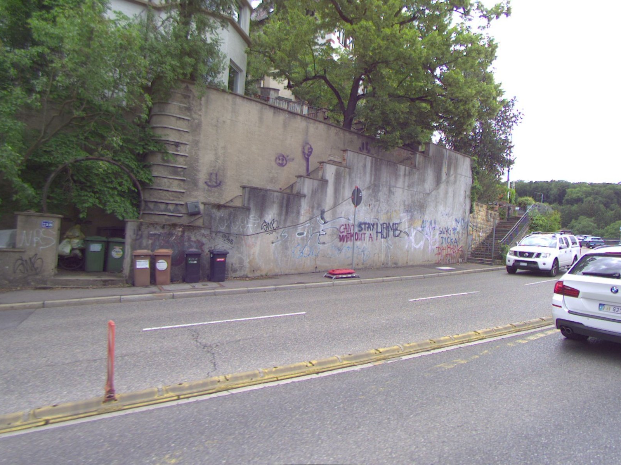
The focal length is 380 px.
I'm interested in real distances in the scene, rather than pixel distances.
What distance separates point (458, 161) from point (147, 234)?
1497 centimetres

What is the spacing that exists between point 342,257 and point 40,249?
370 inches

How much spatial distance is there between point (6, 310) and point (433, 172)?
1615 cm

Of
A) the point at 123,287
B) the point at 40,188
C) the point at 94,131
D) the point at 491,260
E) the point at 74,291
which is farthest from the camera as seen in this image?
the point at 491,260

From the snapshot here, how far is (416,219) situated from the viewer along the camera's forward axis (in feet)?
56.4

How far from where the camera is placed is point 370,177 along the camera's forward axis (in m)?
15.4

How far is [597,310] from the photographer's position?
435 centimetres

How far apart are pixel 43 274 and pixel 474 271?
15.0 m

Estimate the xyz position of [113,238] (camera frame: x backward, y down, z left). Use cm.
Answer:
(-1209, 19, 616)

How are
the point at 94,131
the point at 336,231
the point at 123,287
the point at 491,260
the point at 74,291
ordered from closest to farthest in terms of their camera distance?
the point at 74,291
the point at 123,287
the point at 94,131
the point at 336,231
the point at 491,260

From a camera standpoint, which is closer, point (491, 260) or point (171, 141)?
point (171, 141)

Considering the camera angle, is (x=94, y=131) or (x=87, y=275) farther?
(x=94, y=131)

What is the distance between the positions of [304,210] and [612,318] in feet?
32.9

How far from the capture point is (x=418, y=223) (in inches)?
680

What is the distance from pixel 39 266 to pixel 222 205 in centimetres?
482

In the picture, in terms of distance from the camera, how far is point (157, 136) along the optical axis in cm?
1263

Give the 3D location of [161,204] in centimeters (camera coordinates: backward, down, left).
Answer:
(-1262, -90, 486)

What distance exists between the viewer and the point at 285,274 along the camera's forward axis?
1243 centimetres

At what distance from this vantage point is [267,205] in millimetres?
12520

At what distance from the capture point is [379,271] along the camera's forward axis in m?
14.0

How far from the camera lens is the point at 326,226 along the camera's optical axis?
14.1m

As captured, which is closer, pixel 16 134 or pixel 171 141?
pixel 16 134

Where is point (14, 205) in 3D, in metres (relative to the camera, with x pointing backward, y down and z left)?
(-10.94, -0.73, 8.32)
